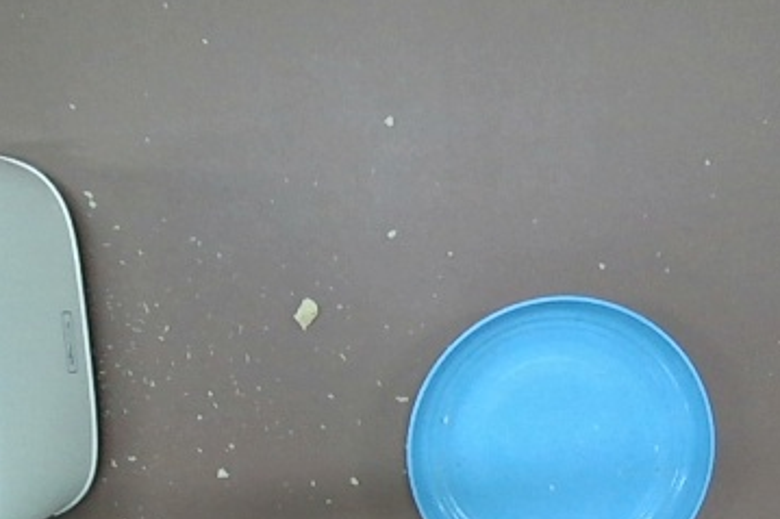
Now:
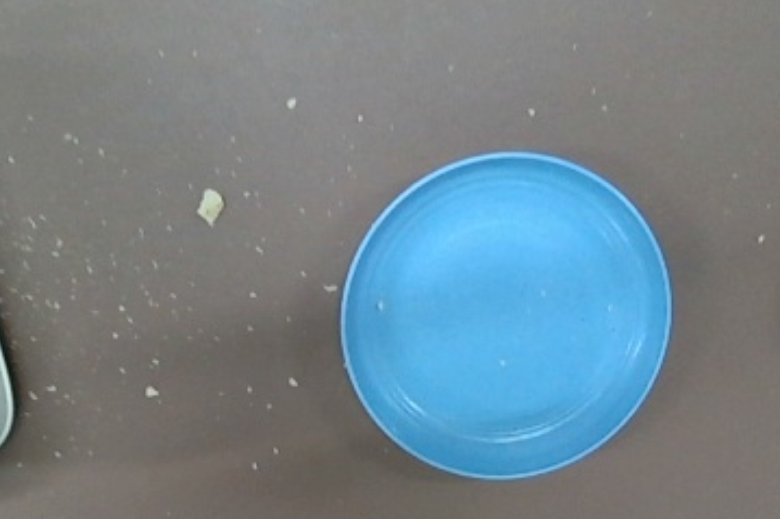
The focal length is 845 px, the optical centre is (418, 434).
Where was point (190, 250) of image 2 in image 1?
[281, 350]
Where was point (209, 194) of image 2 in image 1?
[307, 302]
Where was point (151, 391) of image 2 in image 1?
[222, 473]
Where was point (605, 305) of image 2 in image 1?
[652, 444]
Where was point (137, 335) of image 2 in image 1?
[220, 419]
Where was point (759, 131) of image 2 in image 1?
out of view
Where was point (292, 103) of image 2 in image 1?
[392, 234]
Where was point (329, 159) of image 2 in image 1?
[417, 285]
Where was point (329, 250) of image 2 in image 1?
[405, 365]
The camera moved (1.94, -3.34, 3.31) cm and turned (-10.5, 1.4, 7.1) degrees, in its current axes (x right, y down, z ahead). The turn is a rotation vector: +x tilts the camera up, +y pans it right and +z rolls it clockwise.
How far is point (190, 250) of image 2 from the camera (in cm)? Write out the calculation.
In image 1: (281, 350)
Lens distortion: small
Without the rotation = (281, 350) rotated by (10.5, -1.4, -7.1) degrees = (235, 208)
Shift in x = 235 - 190 = 45 px
Pixels from centre = 235 - 418 = -183 px
Depth = (focal length * move right - pixels from centre * move ahead) / shift = (845 * 1.94 - (-183) * 3.31) / 45 = (1639.3 - (-605.73)) / 45 = 2245.03 / 45 = 49.9 cm
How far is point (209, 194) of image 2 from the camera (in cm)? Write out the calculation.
In image 1: (307, 302)
Lens distortion: small
Without the rotation = (307, 302) rotated by (10.5, -1.4, -7.1) degrees = (254, 154)
Shift in x = 254 - 209 = 45 px
Pixels from centre = 254 - 418 = -164 px
Depth = (focal length * move right - pixels from centre * move ahead) / shift = (845 * 1.94 - (-164) * 3.31) / 45 = (1639.3 - (-542.84)) / 45 = 2182.14 / 45 = 48.5 cm
